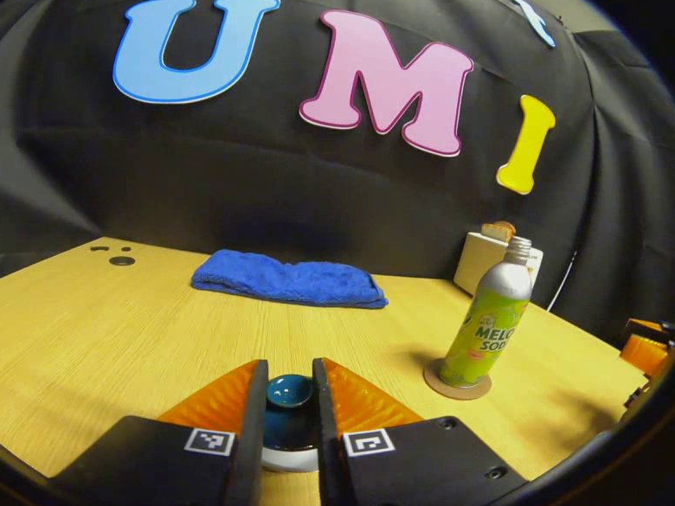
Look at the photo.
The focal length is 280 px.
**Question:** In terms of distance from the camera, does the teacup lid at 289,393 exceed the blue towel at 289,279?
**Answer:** nope

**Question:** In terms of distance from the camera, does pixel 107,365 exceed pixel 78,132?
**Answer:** nope

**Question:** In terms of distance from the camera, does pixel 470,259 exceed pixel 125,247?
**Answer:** yep

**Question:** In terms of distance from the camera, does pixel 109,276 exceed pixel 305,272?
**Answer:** nope

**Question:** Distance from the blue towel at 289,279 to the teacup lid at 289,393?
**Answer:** Around 367 millimetres, point to point.

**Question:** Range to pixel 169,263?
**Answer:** It's about 468 millimetres away.

